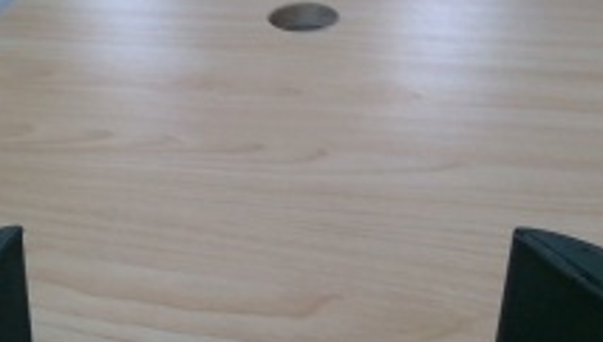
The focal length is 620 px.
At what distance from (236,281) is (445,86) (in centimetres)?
18.9

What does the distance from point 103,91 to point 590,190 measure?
0.876ft

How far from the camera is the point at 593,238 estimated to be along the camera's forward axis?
273mm

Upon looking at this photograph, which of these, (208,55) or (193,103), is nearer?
(193,103)

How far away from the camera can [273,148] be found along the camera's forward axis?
0.323m

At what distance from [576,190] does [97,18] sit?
1.129 ft

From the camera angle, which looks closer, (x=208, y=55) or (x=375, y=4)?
(x=208, y=55)

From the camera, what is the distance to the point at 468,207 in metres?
0.287

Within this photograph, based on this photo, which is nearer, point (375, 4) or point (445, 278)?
point (445, 278)

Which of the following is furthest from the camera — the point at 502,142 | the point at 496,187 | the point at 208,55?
the point at 208,55

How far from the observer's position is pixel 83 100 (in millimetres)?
362

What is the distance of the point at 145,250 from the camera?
26.2 centimetres

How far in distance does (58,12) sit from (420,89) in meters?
0.284

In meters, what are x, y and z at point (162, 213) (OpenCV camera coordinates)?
(-0.065, 0.020, 0.282)

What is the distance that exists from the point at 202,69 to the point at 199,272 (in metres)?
0.178

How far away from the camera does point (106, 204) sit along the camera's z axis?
0.286 m

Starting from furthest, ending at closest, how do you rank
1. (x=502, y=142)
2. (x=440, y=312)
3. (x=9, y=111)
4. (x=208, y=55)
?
(x=208, y=55) → (x=9, y=111) → (x=502, y=142) → (x=440, y=312)

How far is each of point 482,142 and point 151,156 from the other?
0.554 feet

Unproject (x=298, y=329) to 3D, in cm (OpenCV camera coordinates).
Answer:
(-0.2, 6.0, 23.0)

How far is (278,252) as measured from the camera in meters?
0.262

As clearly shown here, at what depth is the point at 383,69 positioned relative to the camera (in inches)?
15.36

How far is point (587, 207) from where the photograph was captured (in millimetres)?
289

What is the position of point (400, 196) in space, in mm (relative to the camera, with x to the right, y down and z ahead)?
(44, 12, 294)
